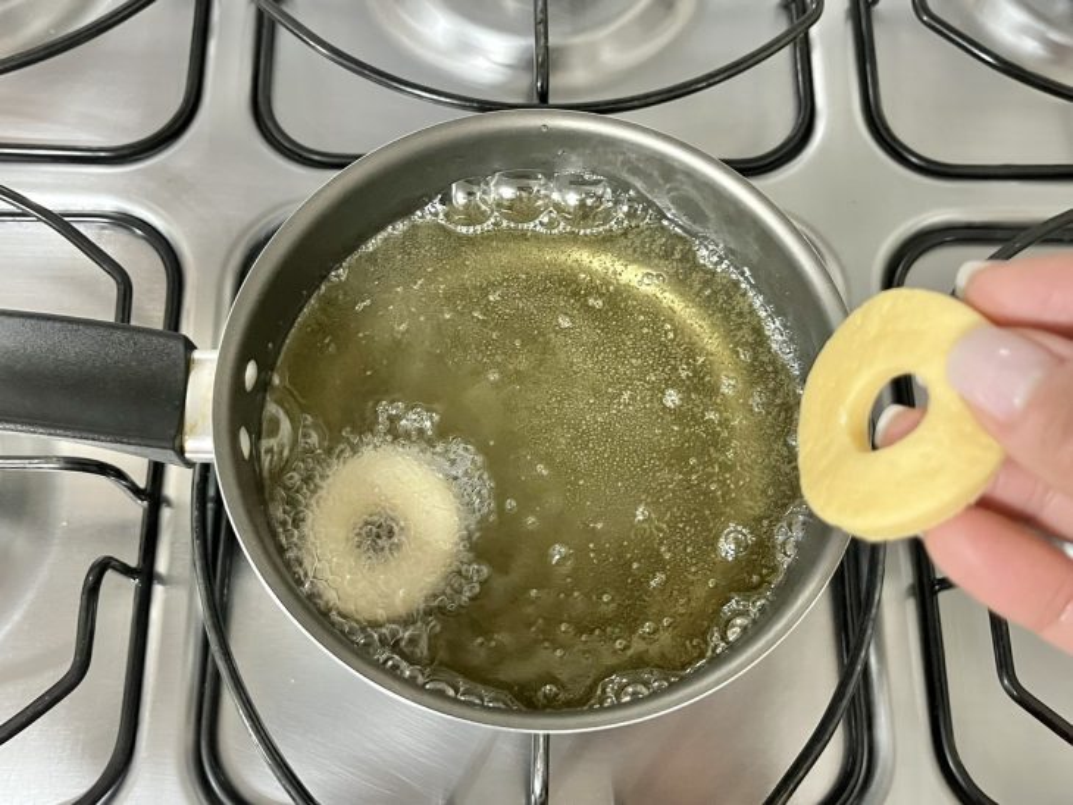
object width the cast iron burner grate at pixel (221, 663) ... 0.20 m.
